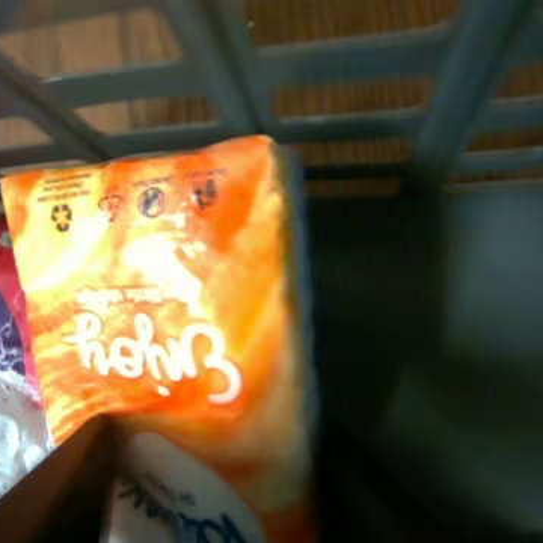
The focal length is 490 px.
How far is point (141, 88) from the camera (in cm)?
8.0
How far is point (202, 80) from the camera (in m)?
0.078
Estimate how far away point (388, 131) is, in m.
0.096
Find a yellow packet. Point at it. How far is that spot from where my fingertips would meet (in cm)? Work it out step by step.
Where the fingertips would meet: at (205, 445), depth: about 9.5 cm
Yellow packet: at (157, 239), depth: about 7.6 cm
Forward = object depth - fingertip depth = 7.6 - 9.5 = -1.9 cm
Right of the fingertips: about -0.7 cm
Down from the fingertips: about -3.9 cm
Distance = sqrt(forward^2 + right^2 + down^2) = sqrt((-1.9)^2 + (-0.7)^2 + (-3.9)^2) = 4.4 cm
